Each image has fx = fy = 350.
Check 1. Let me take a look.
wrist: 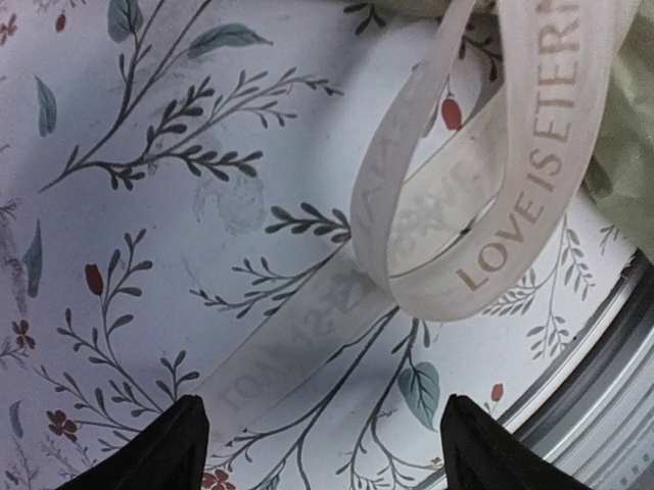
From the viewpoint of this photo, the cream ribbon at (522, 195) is 9 cm away.
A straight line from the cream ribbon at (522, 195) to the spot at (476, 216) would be 2 cm long.
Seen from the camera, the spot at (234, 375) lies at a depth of 11 cm.
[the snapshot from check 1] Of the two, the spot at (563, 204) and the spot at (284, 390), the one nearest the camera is the spot at (563, 204).
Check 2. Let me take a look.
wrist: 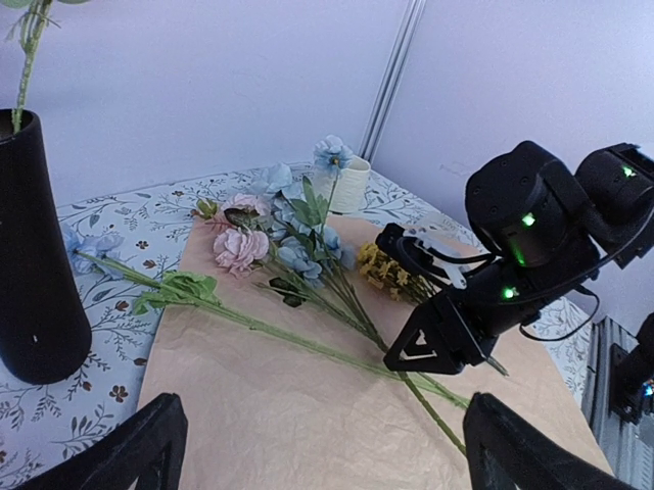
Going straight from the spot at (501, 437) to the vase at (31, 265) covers 26 cm.
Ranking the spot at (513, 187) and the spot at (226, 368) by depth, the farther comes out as the spot at (226, 368).
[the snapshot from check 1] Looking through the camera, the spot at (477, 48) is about 10 cm away.
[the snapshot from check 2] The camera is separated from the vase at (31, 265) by 17 cm.
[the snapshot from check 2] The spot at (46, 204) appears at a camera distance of 18 cm.
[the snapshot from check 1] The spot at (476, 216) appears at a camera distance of 10 cm.
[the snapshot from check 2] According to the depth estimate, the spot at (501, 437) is 7 cm from the camera.
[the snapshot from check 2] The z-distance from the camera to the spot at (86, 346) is 25 cm.
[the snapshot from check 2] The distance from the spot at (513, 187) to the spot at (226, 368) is 28 cm.
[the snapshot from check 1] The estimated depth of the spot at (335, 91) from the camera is 10 cm.
